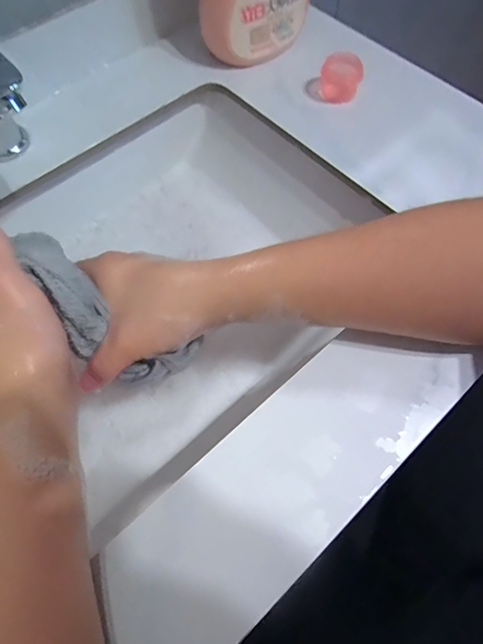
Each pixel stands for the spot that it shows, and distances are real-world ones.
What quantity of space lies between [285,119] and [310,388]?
0.283 meters

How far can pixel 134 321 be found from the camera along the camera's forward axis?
10.60 inches

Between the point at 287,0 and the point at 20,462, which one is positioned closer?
the point at 20,462

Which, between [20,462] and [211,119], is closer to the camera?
[20,462]

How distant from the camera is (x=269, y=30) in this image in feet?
1.394

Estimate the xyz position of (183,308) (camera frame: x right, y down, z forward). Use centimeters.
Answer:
(-3.8, -0.9, 26.5)

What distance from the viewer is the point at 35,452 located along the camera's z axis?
0.216 metres

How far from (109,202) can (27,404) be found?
12.46 inches

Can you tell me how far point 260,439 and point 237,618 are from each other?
10.3cm

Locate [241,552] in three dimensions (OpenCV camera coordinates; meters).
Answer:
(0.000, 0.142, 0.248)

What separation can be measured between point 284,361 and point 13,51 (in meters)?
0.400

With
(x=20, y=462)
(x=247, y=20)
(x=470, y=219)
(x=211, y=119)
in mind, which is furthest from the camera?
(x=211, y=119)

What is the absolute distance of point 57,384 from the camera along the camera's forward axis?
243 millimetres

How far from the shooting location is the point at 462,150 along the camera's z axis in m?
0.385

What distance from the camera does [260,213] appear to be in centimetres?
46.3

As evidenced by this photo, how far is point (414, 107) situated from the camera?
0.410 meters

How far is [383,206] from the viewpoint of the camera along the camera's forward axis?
0.367 meters

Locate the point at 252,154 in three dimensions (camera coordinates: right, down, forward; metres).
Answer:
(0.012, -0.185, 0.444)

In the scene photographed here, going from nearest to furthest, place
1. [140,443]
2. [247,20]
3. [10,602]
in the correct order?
1. [10,602]
2. [140,443]
3. [247,20]

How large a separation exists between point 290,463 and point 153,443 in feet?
0.455

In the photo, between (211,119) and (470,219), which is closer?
(470,219)

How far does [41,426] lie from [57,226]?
29.4cm

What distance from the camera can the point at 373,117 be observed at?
408mm
